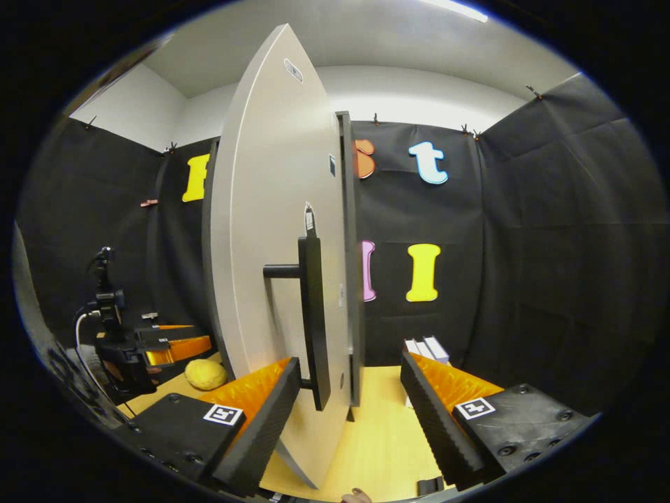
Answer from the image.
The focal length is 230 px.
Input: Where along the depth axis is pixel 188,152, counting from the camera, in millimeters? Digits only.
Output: 1021
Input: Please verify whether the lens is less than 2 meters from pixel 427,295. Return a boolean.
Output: True
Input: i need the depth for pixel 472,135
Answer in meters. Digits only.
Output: 0.923
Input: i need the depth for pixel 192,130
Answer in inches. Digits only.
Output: 42.2
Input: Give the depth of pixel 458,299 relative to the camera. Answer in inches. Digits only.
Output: 37.9
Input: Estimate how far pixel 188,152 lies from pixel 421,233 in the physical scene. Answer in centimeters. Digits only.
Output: 142.1
